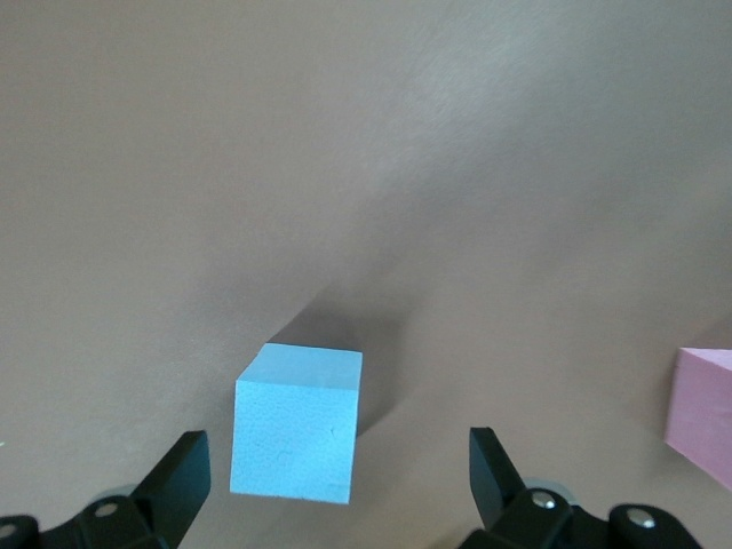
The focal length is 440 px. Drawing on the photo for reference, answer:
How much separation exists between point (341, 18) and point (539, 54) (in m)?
0.11

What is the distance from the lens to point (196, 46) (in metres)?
0.25

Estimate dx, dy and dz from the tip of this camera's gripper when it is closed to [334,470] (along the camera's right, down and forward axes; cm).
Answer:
(-0.6, 3.6, 5.4)

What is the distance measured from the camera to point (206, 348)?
269 mm

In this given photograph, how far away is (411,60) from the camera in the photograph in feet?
0.81

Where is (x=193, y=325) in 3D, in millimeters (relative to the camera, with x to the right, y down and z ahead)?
(-106, 30, 267)

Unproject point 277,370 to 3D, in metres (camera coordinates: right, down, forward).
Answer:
(-0.047, 0.048, 0.229)

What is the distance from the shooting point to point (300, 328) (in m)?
0.27

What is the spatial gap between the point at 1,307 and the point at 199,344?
12.2cm

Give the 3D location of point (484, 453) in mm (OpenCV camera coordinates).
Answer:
(34, 52, 130)

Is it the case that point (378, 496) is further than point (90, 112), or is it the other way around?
point (378, 496)

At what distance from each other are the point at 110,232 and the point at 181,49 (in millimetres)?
113

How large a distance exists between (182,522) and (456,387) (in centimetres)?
18.0

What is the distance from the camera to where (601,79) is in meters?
0.25

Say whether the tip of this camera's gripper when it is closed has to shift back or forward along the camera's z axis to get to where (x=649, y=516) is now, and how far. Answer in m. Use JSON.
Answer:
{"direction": "back", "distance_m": 0.069}

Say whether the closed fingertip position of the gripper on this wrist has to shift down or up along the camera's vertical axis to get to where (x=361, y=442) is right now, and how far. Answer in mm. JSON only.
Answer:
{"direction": "down", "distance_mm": 44}

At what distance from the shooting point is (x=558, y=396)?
0.890ft

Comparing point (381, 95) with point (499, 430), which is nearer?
point (381, 95)

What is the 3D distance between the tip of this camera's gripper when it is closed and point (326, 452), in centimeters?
5.9

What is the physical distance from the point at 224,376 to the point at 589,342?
0.733 feet

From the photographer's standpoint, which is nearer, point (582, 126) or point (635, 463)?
point (582, 126)

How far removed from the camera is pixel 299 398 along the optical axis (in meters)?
0.21

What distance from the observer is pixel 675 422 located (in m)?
0.27

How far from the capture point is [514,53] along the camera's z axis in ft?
0.80

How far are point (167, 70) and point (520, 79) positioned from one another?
0.20 meters
